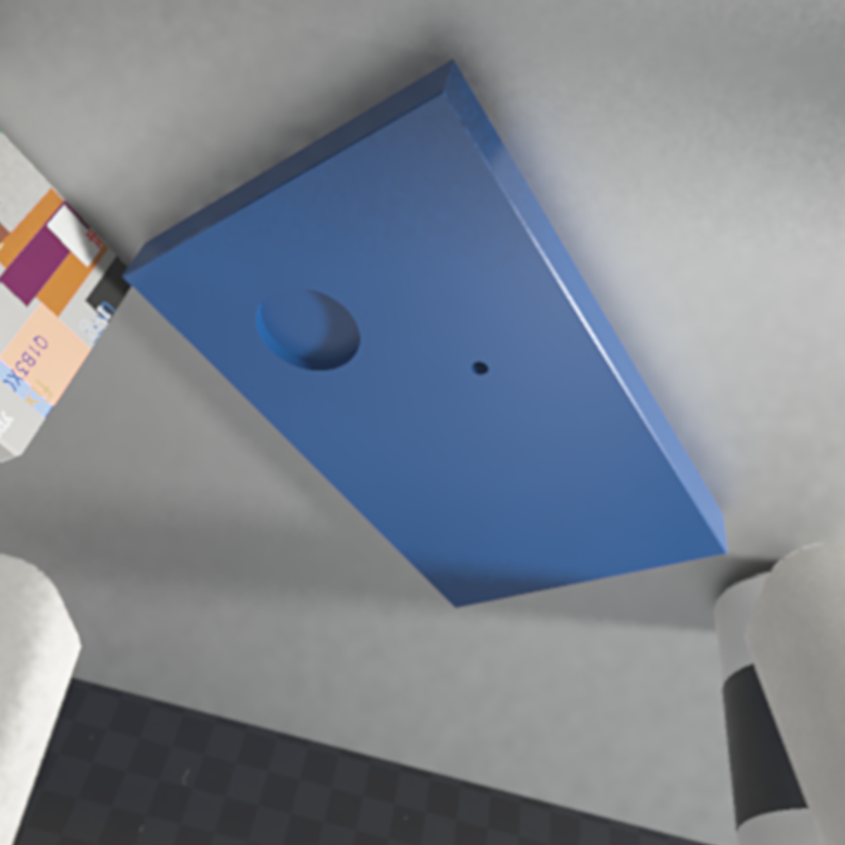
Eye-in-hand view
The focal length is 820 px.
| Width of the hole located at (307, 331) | 3 cm |
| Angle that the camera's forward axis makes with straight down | 47 degrees |
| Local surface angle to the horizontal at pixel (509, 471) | 0 degrees |
